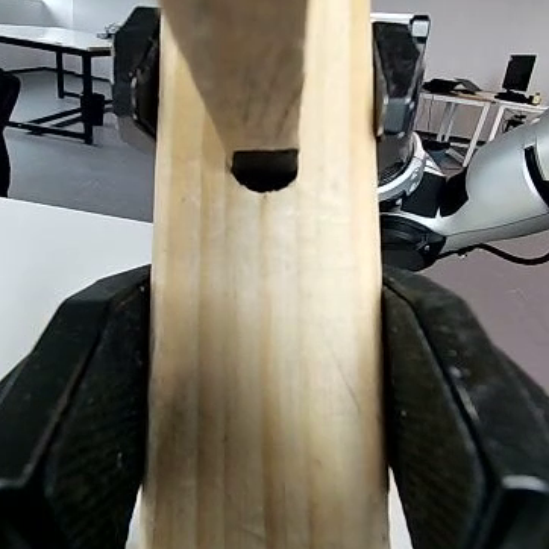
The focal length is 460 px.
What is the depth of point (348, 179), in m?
0.080
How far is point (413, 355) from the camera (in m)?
0.069
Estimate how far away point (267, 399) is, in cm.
7.5
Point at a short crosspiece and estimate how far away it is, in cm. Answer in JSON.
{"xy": [264, 487], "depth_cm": 7.4}
